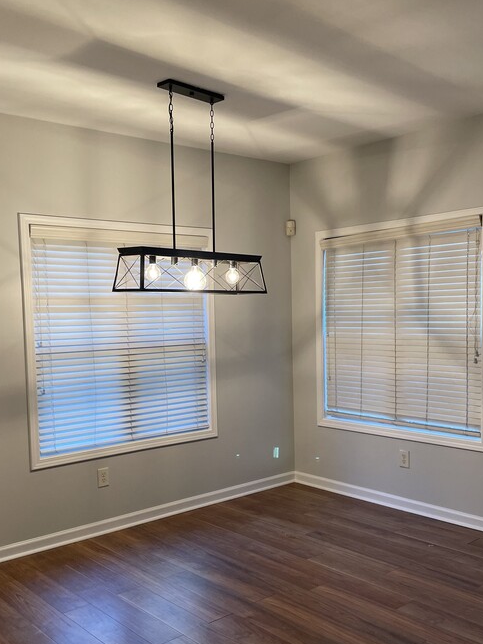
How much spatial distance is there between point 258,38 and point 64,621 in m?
2.80

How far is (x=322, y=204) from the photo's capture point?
5093 millimetres

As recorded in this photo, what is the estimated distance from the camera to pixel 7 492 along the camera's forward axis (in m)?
3.77

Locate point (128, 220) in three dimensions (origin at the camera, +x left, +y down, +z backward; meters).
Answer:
(0.76, -0.68, -4.37)

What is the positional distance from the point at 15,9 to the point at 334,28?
4.19 feet

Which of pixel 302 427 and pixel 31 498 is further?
pixel 302 427

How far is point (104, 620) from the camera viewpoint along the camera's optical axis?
2975 millimetres

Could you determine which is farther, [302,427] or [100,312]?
[302,427]

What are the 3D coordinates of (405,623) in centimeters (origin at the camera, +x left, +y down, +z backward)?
(-76, 140, -290)

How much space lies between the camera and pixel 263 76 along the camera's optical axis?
330cm

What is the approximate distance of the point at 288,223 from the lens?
5290mm

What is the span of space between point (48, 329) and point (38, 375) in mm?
294

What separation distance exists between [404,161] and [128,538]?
3157 mm

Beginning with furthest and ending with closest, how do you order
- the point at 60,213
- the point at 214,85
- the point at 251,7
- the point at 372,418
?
the point at 372,418, the point at 60,213, the point at 214,85, the point at 251,7

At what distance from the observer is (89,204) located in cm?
418

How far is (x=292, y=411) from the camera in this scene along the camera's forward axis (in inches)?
211

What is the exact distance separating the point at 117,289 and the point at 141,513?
1.58 meters

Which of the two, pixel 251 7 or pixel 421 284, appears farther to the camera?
pixel 421 284

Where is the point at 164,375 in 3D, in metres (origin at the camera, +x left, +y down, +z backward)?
(0.55, 0.38, -4.57)

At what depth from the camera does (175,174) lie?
4.58m

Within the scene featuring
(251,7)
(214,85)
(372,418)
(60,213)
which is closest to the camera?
(251,7)

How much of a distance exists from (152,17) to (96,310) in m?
2.04

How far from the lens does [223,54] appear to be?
3.02 meters
